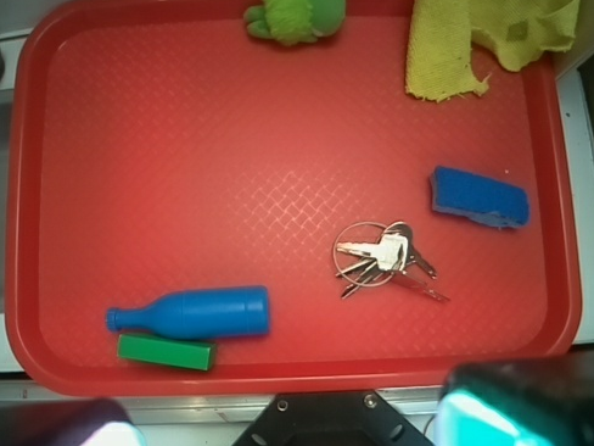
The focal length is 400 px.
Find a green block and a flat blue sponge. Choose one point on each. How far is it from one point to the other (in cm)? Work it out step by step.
Green block: at (166, 352), depth ≈ 25.6 cm
Flat blue sponge: at (478, 198), depth ≈ 27.3 cm
Difference across the image ≈ 23.3 cm
Depth difference = 27.3 - 25.6 = 1.7 cm
Total distance = √(difference across the image² + depth difference²) = √(23.3² + 1.7²) = 23.4 cm
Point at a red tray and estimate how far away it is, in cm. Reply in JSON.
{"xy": [32, 166], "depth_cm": 28.1}
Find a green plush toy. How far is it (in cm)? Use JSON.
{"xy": [295, 11], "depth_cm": 26.7}
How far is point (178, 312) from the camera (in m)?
0.254
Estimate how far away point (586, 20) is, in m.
0.247
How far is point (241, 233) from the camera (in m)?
0.285
